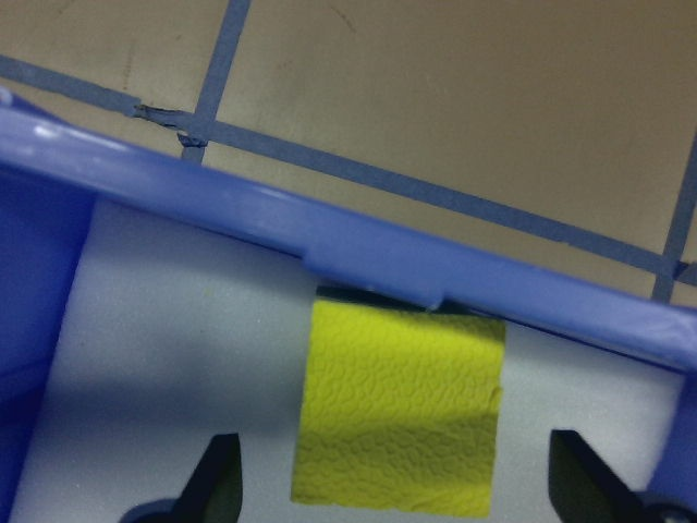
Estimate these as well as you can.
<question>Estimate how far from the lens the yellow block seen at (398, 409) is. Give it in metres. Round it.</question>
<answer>0.15 m</answer>
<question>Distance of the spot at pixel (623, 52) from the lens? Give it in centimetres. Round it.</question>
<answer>25 cm</answer>
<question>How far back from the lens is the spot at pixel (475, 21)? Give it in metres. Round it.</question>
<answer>0.25 m</answer>
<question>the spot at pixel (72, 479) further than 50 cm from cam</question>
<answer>No</answer>
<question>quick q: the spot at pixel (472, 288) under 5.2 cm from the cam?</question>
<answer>No</answer>
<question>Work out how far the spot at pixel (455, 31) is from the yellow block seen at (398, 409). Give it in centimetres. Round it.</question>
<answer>19 cm</answer>
